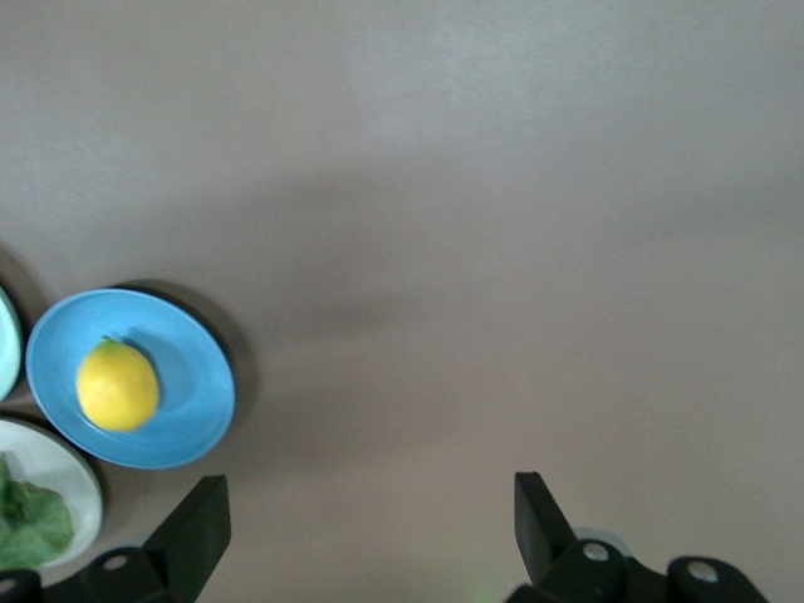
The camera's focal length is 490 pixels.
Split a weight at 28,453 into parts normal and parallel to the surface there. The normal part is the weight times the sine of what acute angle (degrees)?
about 81 deg
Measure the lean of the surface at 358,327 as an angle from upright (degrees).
about 90 deg
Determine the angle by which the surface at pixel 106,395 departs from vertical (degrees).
about 75 deg
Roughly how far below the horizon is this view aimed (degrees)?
about 71 deg
